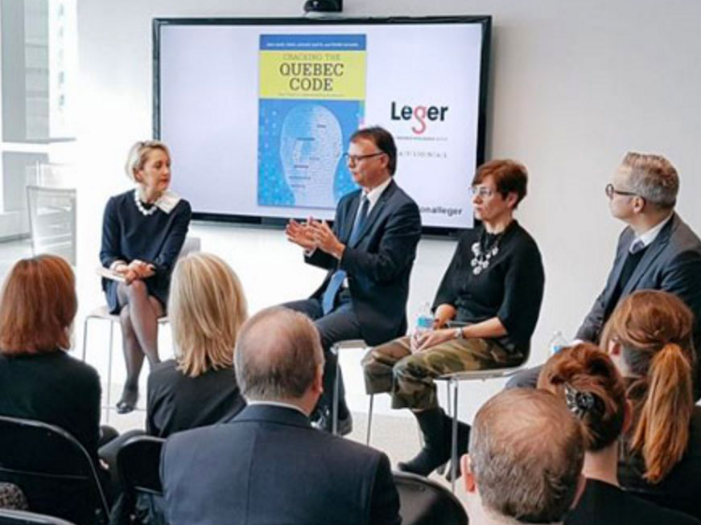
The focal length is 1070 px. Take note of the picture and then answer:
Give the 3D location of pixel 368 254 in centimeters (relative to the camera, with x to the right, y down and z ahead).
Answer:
(7, -3, 423)

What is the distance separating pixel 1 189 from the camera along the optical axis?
6.57 m

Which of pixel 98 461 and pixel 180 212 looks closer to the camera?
pixel 98 461

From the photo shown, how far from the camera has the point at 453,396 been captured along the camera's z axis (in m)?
4.20

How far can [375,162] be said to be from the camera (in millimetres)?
4373

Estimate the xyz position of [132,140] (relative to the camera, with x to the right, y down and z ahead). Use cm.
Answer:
(-118, -66, 577)

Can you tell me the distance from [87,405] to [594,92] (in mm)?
2920

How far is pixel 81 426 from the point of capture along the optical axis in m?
2.97

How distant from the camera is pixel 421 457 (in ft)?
14.5

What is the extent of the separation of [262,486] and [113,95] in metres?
4.08

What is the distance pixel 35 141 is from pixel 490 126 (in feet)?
9.59

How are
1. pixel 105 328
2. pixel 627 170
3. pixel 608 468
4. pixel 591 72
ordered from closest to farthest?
pixel 608 468 → pixel 627 170 → pixel 591 72 → pixel 105 328

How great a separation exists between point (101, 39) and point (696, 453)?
4.31 m

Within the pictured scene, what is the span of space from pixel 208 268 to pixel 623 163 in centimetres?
158

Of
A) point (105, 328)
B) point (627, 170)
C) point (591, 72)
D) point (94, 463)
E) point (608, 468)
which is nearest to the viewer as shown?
point (608, 468)

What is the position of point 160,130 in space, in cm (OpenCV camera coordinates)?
(-101, -70, 565)

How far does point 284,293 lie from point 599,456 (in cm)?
361

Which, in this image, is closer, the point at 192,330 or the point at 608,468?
the point at 608,468

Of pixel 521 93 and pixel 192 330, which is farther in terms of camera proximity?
pixel 521 93

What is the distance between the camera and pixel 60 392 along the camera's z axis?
2.92 meters

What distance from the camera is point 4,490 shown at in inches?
112

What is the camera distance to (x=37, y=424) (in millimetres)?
2718

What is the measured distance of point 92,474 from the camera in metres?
2.83
